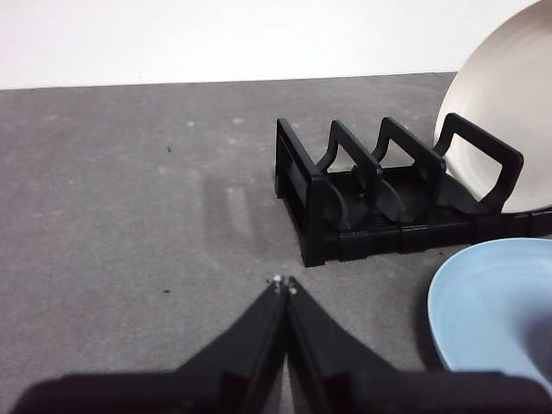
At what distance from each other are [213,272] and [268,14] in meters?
0.545

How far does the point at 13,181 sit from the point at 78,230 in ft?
0.413

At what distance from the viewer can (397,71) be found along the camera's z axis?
81.1 cm

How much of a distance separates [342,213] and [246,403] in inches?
10.97

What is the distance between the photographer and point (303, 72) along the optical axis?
2.536 ft

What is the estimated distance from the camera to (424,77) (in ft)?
2.601

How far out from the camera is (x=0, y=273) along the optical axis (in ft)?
1.016

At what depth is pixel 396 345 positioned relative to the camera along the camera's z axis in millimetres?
265

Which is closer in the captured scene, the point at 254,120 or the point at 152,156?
the point at 152,156

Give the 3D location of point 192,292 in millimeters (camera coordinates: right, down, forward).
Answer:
(-59, 60, 298)

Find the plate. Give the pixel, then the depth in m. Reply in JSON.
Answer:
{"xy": [482, 307], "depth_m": 0.288}

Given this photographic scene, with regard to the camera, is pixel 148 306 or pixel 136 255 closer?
pixel 148 306

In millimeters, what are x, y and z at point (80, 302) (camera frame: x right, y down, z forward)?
(-132, 64, 288)

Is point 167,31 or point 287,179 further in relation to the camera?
point 167,31

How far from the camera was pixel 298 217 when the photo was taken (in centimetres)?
36.0

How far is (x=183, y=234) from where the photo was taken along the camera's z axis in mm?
355

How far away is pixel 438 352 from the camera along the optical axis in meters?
0.238

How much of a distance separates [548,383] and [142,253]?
0.286m
